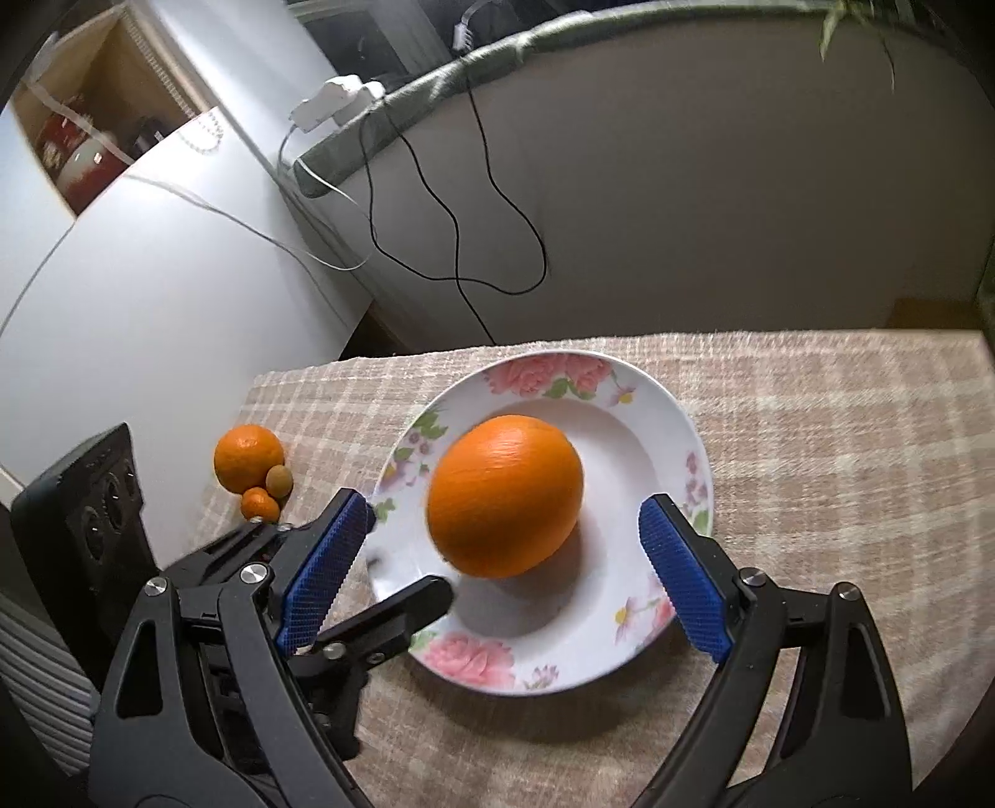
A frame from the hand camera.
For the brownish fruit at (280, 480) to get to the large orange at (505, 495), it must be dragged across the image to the right.
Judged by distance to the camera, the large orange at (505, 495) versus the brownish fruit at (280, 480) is closer.
